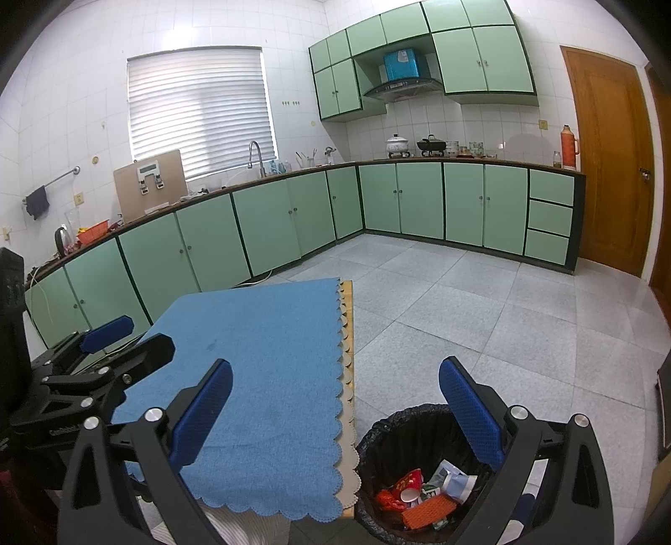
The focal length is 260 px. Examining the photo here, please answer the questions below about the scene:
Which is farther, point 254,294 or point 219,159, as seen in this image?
point 219,159

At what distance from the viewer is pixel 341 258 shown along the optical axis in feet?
7.260

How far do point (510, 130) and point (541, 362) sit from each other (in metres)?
2.039

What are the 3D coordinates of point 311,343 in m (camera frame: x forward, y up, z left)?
(0.460, -0.105, 0.044)

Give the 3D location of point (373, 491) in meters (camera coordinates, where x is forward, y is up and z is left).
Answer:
(0.428, -0.449, -0.081)

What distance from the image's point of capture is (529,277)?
1.460 m

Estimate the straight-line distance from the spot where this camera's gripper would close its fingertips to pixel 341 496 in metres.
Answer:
0.215

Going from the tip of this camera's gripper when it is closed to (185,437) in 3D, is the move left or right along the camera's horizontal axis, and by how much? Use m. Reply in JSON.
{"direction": "left", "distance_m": 0.054}

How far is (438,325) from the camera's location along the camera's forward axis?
1233mm

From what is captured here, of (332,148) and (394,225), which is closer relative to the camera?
(394,225)

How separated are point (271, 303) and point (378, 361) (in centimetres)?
64.8

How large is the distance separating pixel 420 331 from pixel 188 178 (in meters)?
2.155

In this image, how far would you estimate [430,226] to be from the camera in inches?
86.00

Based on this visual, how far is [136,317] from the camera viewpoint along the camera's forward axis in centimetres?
136.2

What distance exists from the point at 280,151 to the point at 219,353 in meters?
2.492

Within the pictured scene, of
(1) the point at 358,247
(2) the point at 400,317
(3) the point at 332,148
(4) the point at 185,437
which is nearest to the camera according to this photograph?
(4) the point at 185,437

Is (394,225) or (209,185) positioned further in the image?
(394,225)

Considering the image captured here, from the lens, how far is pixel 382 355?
1119 millimetres

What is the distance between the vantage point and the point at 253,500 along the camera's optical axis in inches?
8.28

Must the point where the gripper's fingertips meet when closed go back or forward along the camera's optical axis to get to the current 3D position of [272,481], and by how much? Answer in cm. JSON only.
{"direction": "forward", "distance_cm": 10.4}

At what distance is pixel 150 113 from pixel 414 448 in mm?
2708

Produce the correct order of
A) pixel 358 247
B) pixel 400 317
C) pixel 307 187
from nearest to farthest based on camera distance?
pixel 400 317 → pixel 307 187 → pixel 358 247

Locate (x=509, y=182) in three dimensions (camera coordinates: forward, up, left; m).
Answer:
(1.488, 0.767, -1.288)

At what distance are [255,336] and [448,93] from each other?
7.424ft

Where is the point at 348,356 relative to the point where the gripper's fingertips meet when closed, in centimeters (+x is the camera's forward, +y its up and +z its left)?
(29.9, -8.3, -2.0)

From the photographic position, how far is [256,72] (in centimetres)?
189.2

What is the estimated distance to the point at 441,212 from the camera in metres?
2.038
